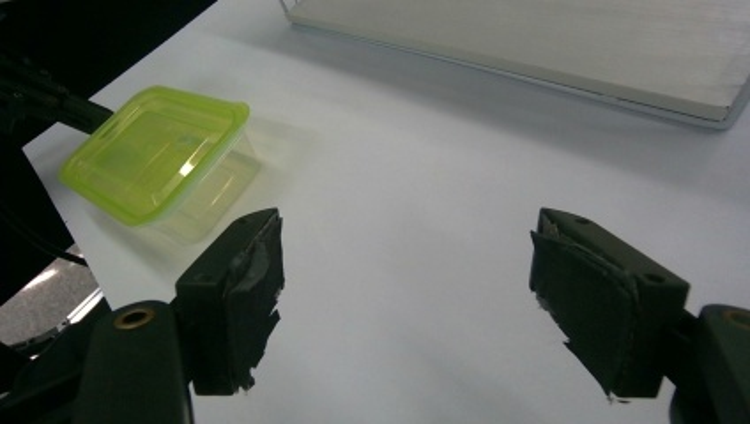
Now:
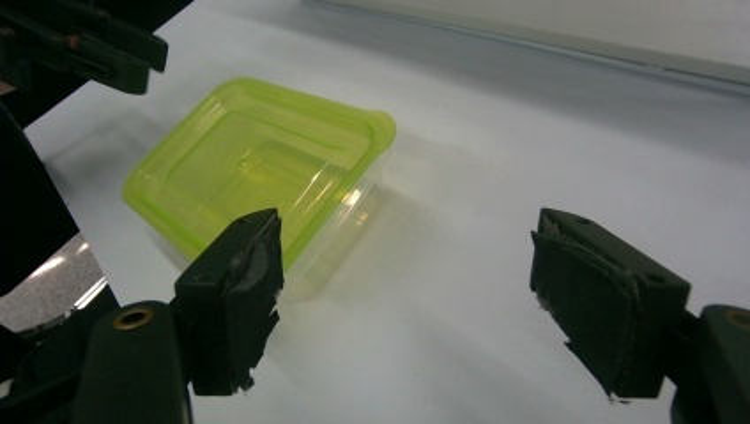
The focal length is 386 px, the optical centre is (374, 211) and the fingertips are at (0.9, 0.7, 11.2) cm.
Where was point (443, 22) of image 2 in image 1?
[423, 50]
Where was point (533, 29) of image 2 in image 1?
[504, 59]
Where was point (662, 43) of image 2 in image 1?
[617, 76]
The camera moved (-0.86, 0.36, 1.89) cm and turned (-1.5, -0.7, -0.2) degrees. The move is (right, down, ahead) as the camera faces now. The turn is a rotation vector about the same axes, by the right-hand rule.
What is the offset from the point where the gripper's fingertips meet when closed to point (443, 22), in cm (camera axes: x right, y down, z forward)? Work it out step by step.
Match in image 1: (423, 50)
Lens distortion: small
Without the rotation = (423, 50) rotated by (1.5, 0.7, 0.2) degrees = (429, 38)
Shift in y = 38 - 22 = 16 px
Pixels from centre = 38 - 211 = -173 px
Depth = (focal length * move down - pixels from centre * move ahead) / shift = (386 * 0.36 - (-173) * 1.89) / 16 = (138.96 - (-326.97)) / 16 = 465.93 / 16 = 29.1 cm
Right of the camera: about 5.2 cm
Down from the camera: about -14.4 cm
From the fingertips = (right, down, depth) - fingertips = (5.2, -14.4, 29.1) - (0.9, 0.7, 11.2) = (4.3, -15.1, 17.9) cm
Between the fingers? no
